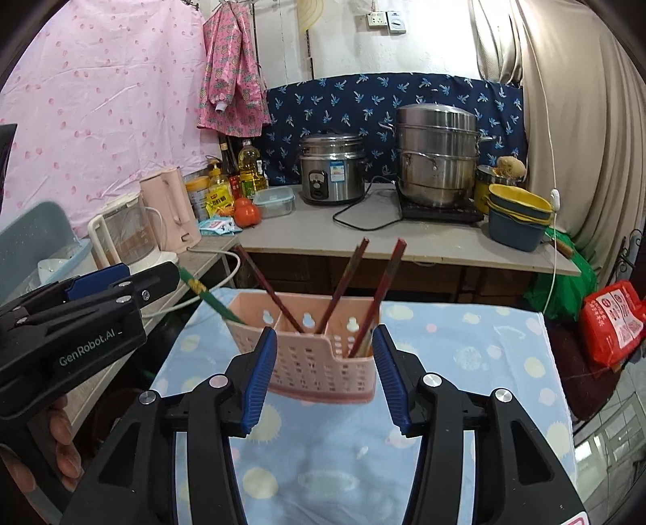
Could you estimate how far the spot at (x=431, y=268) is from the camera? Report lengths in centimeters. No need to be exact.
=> 71
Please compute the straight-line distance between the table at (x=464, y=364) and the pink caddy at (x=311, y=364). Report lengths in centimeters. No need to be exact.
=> 25
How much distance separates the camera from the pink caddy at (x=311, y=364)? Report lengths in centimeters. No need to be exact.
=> 28
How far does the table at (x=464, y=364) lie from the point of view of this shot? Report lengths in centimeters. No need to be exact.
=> 34
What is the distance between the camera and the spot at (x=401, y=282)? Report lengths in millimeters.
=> 757
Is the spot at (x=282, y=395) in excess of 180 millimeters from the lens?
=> yes
